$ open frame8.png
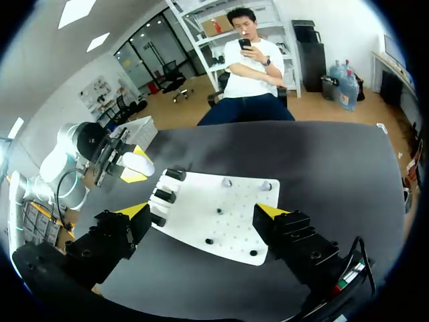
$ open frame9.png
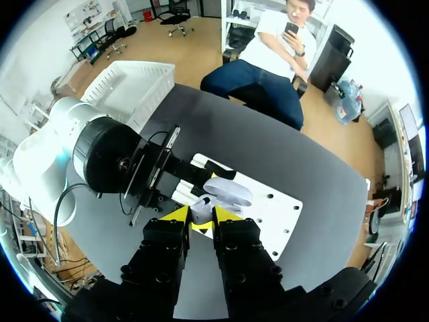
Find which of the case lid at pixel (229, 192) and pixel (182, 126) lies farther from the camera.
pixel (182, 126)
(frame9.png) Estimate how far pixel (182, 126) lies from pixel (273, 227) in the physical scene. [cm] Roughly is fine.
34
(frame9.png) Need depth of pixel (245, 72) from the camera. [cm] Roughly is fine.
74
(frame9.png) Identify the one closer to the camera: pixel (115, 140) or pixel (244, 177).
pixel (115, 140)
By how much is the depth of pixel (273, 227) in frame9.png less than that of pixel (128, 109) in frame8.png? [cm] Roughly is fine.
290
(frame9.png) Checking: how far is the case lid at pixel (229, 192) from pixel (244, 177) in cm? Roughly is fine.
20
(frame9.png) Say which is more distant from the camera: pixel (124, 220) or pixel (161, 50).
pixel (161, 50)
